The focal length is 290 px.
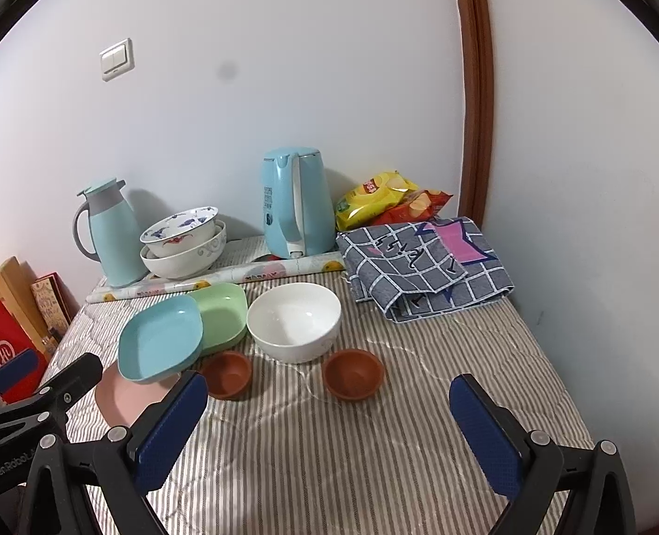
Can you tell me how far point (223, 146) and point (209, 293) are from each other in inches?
12.96

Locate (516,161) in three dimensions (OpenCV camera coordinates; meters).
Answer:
(0.392, -0.234, 0.483)

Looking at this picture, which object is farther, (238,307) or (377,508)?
(238,307)

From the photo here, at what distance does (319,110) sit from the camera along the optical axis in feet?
1.81

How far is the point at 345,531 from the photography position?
182 millimetres

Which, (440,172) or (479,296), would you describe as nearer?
(479,296)

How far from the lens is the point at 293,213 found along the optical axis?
1.467 ft

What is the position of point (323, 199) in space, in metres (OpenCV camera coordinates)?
(-0.011, -0.128, 0.527)

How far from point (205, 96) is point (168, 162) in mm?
173

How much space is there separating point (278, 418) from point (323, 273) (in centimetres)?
28.3

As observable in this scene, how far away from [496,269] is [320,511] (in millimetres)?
436

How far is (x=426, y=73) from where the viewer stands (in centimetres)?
51.6

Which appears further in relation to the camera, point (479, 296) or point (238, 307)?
point (238, 307)

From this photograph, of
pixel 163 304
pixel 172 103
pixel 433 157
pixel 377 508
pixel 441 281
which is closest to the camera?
pixel 377 508

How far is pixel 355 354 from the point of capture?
1.101 ft

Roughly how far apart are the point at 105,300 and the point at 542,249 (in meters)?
0.93

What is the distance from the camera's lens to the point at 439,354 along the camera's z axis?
1.155 feet

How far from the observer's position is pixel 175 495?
0.20m

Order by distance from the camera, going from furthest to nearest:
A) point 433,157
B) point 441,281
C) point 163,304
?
point 433,157 > point 441,281 > point 163,304

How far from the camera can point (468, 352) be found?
349 mm

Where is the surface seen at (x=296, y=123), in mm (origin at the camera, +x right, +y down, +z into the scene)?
(-69, -311, 561)

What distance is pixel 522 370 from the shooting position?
31.0 cm

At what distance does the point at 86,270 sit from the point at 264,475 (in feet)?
2.71
